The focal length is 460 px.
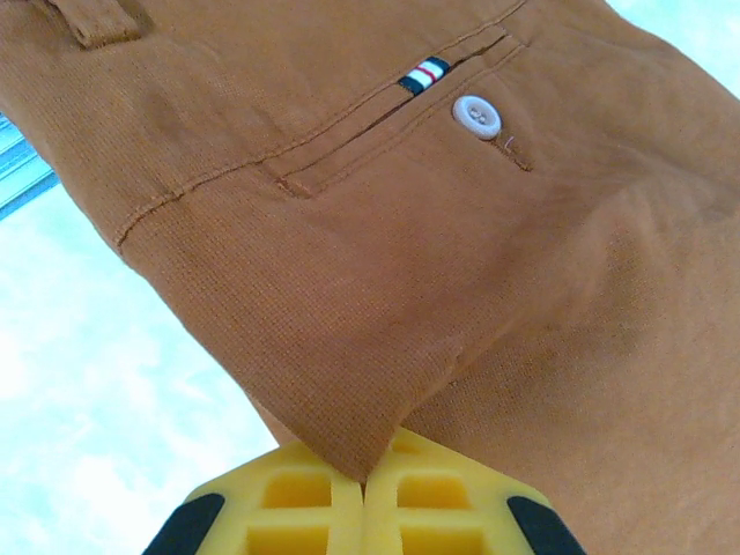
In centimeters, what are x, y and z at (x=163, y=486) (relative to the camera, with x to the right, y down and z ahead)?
(-8.1, 8.4, 18.4)

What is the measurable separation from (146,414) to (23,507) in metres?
0.057

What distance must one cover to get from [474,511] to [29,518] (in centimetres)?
19.7

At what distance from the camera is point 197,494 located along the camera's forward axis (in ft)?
0.211

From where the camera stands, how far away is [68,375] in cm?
18.4

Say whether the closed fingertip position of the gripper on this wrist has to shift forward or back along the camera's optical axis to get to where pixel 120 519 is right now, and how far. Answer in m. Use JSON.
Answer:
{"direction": "forward", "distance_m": 0.087}

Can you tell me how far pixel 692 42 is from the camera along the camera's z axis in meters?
0.241

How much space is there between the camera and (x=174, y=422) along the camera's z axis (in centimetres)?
18.7

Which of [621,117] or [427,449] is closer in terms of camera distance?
[427,449]

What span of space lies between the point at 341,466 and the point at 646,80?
243 mm

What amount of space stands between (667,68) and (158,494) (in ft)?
1.012

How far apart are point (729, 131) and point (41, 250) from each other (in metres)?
0.328

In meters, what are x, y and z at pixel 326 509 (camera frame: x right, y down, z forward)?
(-0.005, 0.031, 0.061)

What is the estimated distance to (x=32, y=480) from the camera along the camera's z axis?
17.9 cm

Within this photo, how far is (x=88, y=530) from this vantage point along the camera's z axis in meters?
0.180

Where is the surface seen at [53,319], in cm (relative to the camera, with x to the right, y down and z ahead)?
(-12.7, 1.6, 18.5)

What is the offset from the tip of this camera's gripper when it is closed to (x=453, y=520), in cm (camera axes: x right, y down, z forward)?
(1.1, -0.3, -3.5)

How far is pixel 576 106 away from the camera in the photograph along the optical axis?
0.689 ft

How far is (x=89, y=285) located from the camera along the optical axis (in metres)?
0.188

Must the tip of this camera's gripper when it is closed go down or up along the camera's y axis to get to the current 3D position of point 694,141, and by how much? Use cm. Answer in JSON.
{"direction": "up", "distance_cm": 10.3}

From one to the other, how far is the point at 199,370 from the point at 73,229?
0.260 feet

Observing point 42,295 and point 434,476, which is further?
point 42,295

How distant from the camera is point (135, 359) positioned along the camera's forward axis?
0.188 metres

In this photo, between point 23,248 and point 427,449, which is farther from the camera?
point 23,248

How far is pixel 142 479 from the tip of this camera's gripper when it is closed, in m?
0.136
